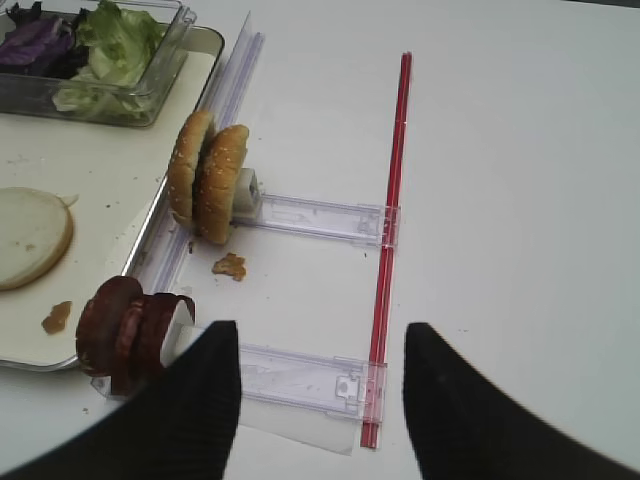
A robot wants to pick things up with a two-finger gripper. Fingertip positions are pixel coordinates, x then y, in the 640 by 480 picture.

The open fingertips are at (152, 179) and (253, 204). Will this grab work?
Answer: Yes

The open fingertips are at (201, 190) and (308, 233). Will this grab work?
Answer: No

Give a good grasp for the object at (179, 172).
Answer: [[162, 157], [267, 176]]

